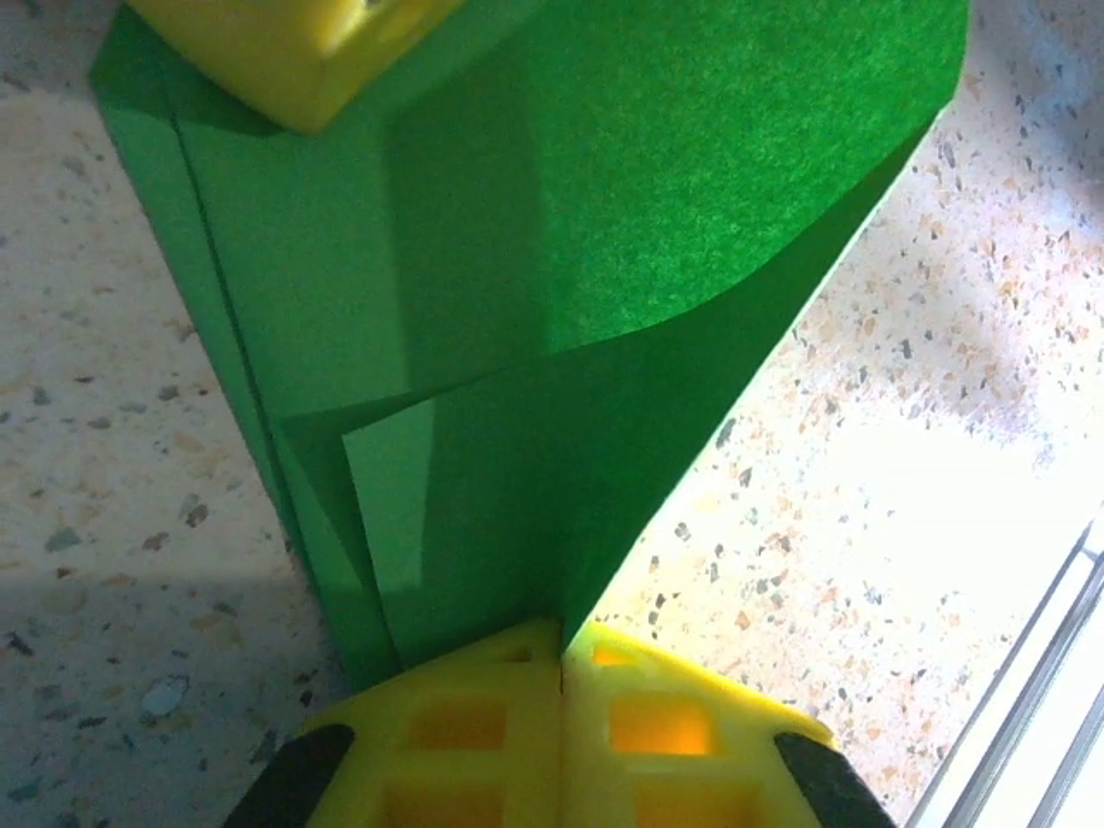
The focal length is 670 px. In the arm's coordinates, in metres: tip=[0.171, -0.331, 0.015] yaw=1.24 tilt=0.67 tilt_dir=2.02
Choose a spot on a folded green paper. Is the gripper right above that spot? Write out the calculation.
Folded green paper: at (568, 259)
Spot straight below the gripper: (543, 647)
Gap right in the picture ~ 0.000 m
Gap up in the picture ~ 0.055 m
Picture right, in the arm's axes = (cos(yaw), sin(yaw)) = (cos(1.24), sin(1.24)) = (0.325, 0.946)
Picture up, in the arm's axes = (-sin(yaw), cos(yaw)) = (-0.946, 0.325)
Move = gap right * picture right + gap up * picture up = 0.000 * (0.325, 0.946) + 0.055 * (-0.946, 0.325) = (-0.052, 0.018) m
Goal = tip + move = (0.171, -0.331) + (-0.052, 0.018) = (0.119, -0.313) m
Distance to move = sqrt((-0.052)**2 + 0.018**2) = 0.055 m
Lined up (within 0.02 m)? 0.055 >= 0.02, so no
